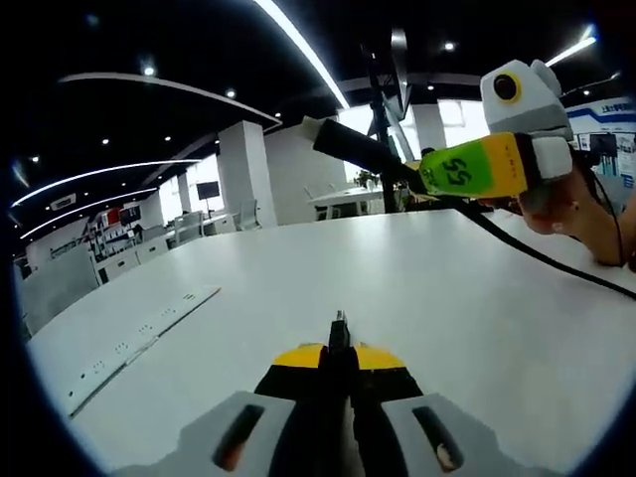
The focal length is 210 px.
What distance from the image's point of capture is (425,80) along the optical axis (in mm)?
2674

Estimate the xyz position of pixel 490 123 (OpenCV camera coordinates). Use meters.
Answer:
(0.133, -0.103, 0.119)

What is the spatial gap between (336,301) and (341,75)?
3747 millimetres

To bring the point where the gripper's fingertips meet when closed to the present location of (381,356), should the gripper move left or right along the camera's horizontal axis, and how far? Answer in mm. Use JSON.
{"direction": "right", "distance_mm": 24}

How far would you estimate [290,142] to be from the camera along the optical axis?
14.523 feet

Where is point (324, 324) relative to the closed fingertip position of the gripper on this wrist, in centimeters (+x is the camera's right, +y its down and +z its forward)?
(-0.5, 1.2, 3.0)

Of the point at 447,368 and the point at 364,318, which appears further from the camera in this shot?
the point at 364,318

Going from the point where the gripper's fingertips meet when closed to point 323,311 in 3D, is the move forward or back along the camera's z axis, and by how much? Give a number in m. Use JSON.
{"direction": "forward", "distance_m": 0.047}

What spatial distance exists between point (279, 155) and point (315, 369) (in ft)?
16.869

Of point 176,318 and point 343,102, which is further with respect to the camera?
point 343,102

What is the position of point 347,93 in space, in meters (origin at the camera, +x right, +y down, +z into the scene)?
(0.255, -3.033, 3.438)

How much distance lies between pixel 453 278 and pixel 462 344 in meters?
0.091

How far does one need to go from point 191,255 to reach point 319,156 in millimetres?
4408

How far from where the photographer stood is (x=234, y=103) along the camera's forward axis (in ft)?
8.139

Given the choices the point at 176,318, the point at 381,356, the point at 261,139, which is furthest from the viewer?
the point at 261,139

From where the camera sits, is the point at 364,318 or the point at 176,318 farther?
the point at 176,318

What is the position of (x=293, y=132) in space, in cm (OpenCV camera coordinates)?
(-96.1, -261.2, 435.3)

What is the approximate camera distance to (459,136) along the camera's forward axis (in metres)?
3.477

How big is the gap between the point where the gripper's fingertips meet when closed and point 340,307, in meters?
0.050

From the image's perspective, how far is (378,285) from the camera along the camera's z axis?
200 mm

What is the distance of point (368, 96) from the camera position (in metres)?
3.570

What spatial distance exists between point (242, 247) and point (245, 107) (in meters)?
3.577

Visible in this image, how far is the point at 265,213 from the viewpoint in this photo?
13.149ft

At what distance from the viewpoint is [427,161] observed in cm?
6.7

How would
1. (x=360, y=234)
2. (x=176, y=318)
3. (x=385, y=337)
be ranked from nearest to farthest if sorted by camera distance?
(x=385, y=337) < (x=176, y=318) < (x=360, y=234)

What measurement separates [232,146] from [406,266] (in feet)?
14.117

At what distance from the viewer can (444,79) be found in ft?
8.334
